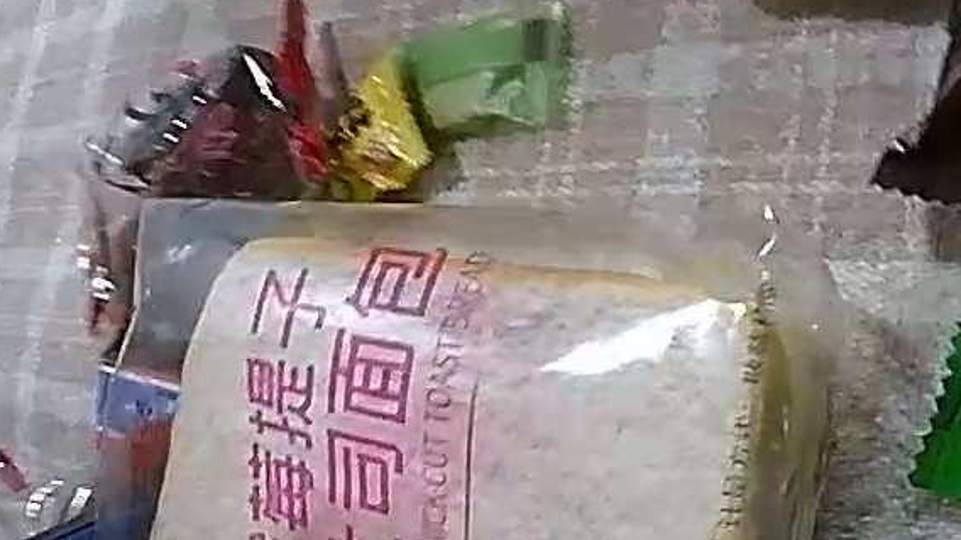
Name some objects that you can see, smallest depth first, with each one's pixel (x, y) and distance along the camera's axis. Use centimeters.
- green candy: [508, 71]; 19.8 cm
- yellow candy: [381, 146]; 20.2 cm

